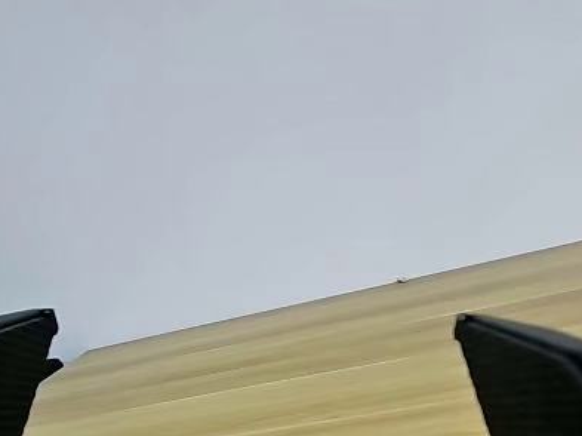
- camera-nearest of the spot at (539, 389) and the spot at (520, 218): spot at (539, 389)
- distance from camera to the spot at (547, 0) (mm): 696
- est. distance the spot at (520, 218) to the spot at (376, 358) (mm): 362
- the spot at (514, 372) / the spot at (145, 368) distance (mm): 677
- more remote of the spot at (145, 368) and the spot at (514, 372): spot at (145, 368)
- measured depth of the spot at (376, 358) (mm): 522
- measured distance the spot at (335, 421) to the spot at (547, 0) (mm): 635
